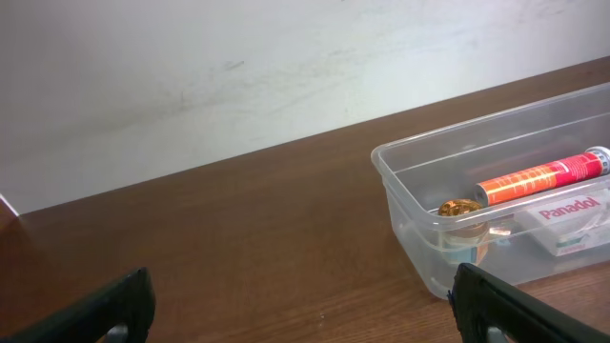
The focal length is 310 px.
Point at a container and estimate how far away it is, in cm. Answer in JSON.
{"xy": [433, 165], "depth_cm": 33.0}
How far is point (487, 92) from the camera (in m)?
0.614
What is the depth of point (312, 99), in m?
0.593
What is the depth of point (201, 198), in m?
0.510
